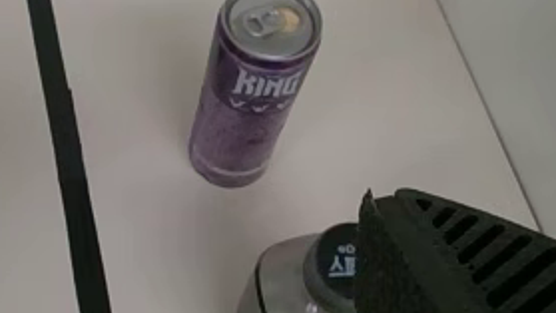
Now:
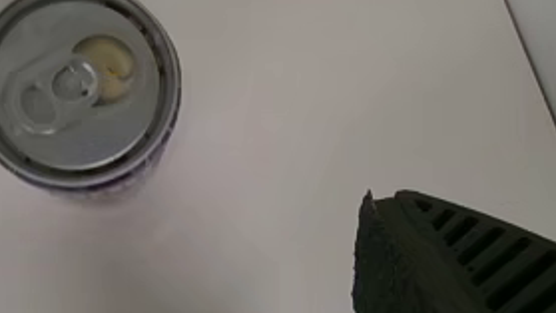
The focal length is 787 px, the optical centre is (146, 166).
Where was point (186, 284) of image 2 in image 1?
[275, 245]
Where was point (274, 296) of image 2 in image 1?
hidden
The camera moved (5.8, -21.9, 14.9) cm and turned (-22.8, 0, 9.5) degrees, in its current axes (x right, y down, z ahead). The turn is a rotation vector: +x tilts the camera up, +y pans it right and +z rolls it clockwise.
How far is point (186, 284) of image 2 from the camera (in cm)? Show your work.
In image 1: (275, 245)
Lens distortion: small
With the camera's turn undone = (275, 245) rotated by (22.8, 0, -9.5) degrees = (266, -98)
Shift in y = -98 - 284 = -382 px
Pixels from centre = -98 - 166 = -264 px
Depth = (focal length * move down - pixels from centre * move ahead) / shift = (787 * (-21.9) - (-264) * 14.9) / (-382) = (-17235.3 - (-3933.6)) / (-382) = -13301.7 / (-382) = 34.8 cm
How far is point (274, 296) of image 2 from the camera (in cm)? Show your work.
In image 1: hidden, so can't triangulate
Depth ≈ 34.9 cm
